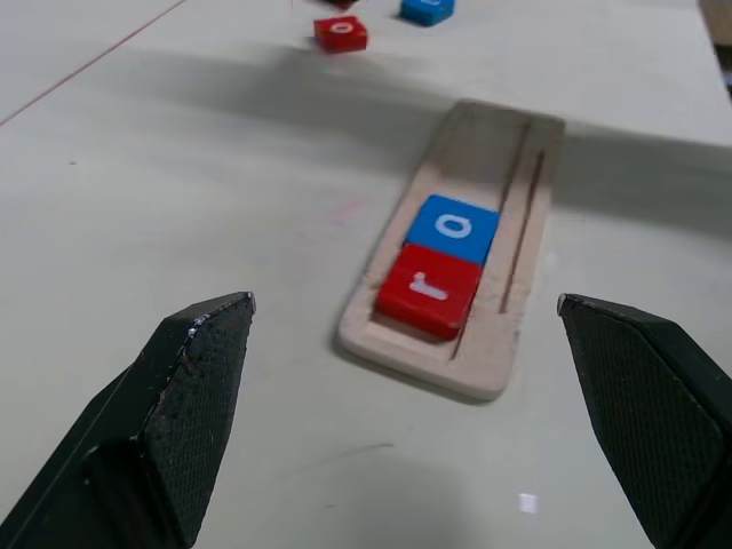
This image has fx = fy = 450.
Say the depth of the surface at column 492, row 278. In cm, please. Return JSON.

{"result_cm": 17.5}

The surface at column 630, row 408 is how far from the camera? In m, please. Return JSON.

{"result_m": 0.076}

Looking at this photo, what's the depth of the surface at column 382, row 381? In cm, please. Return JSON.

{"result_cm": 15.2}

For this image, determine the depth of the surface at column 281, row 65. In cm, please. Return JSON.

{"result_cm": 28.5}

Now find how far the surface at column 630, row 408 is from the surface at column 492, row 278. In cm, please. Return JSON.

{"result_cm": 10.1}

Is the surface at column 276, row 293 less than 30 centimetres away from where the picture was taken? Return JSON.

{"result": true}

